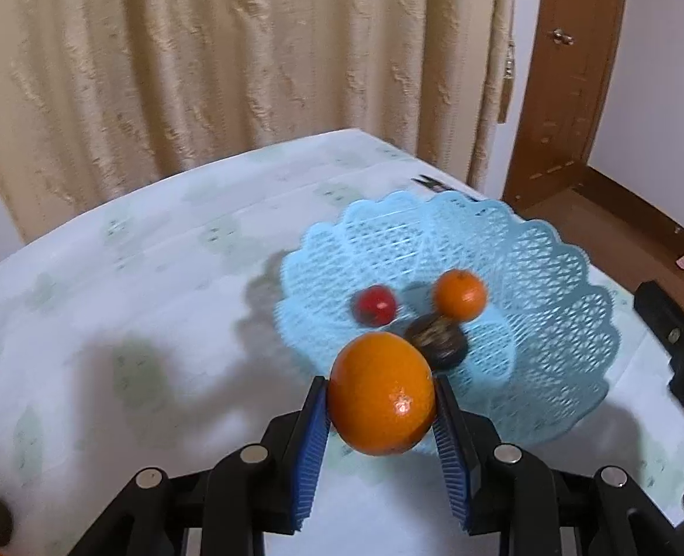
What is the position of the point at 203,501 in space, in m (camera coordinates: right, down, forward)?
(-0.031, 0.047, 0.062)

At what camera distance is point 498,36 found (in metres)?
0.700

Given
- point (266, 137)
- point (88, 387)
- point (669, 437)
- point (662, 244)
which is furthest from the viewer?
point (662, 244)

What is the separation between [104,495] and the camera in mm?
160

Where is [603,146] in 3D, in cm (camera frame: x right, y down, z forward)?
(162.4, -87.3, 173.2)

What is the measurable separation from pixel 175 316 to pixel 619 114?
2.430 m

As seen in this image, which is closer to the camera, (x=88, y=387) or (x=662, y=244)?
(x=88, y=387)

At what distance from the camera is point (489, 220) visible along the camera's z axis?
275 mm

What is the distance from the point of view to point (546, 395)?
17.7cm

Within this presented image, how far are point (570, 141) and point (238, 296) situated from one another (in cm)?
203.2

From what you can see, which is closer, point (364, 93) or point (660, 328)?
point (660, 328)

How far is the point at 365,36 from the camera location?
0.617 meters

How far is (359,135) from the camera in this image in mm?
523

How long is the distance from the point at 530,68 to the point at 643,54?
1097 millimetres

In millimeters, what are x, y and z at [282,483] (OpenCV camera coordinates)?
(-14, 44, 68)

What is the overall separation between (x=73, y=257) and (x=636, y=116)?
2.506 m

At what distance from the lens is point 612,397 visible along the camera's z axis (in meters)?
0.192

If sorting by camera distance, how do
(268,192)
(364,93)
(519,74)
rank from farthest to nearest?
(519,74) > (364,93) > (268,192)

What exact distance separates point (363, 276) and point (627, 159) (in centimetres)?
231.4

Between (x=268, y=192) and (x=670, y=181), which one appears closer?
(x=268, y=192)

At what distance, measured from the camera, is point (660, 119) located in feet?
4.291

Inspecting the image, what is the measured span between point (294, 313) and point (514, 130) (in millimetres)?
1429

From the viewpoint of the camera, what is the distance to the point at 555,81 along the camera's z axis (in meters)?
1.221
